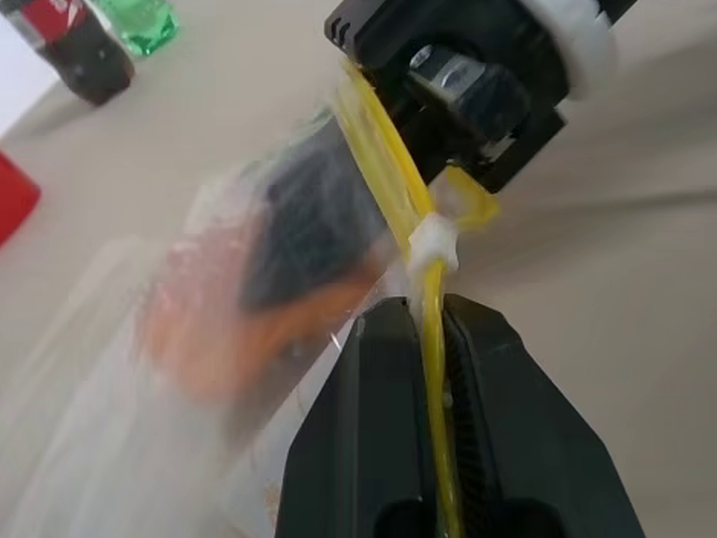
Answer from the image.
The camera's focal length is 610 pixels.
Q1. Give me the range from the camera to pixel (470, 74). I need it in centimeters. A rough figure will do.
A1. 13

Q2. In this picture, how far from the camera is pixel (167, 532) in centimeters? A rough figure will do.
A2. 17

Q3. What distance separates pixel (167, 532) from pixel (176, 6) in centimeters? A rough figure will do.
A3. 64

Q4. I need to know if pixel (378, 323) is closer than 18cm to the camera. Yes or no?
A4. Yes

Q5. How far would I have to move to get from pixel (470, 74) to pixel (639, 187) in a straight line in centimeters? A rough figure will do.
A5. 7

